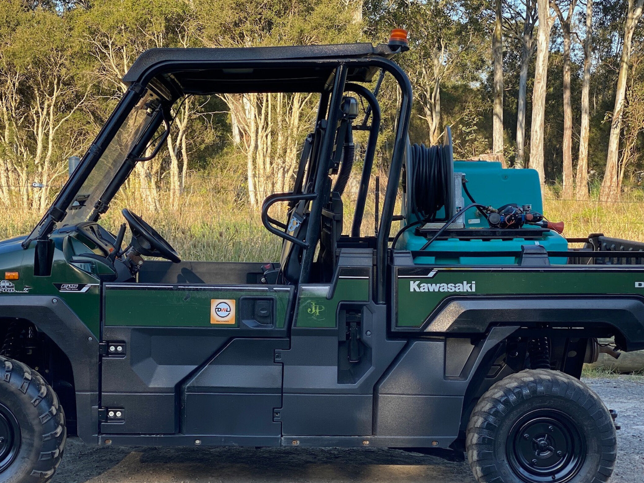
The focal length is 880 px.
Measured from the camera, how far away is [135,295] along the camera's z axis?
443 cm

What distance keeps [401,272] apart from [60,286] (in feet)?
5.67

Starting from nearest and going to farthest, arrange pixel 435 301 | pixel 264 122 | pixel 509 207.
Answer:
pixel 435 301, pixel 509 207, pixel 264 122

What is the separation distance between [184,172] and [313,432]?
26.1 feet

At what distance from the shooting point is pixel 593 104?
1691 inches

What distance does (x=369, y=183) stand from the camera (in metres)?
5.24

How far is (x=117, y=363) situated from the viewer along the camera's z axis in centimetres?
443

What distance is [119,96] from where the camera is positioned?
23.0 metres

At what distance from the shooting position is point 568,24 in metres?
38.9

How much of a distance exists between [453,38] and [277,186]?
26.8m

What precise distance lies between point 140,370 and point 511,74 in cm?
4162

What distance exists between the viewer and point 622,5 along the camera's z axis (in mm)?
40477

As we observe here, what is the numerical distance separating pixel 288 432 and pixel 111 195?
1.63 metres

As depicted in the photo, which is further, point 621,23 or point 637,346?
point 621,23

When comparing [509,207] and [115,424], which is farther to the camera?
[509,207]

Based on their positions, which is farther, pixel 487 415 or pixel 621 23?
pixel 621 23

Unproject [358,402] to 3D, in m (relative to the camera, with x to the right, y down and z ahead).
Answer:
(0.19, 0.82, 4.47)

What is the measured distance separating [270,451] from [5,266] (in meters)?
2.10

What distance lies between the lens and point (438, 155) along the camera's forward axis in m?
5.01

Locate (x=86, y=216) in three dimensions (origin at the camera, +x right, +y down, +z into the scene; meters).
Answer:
(-1.28, -0.14, 4.75)

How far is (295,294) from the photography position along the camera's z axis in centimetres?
446

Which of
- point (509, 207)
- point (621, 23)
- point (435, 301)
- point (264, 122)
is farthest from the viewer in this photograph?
point (621, 23)

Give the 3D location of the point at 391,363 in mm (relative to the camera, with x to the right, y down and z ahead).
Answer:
(354, 623, 4489)
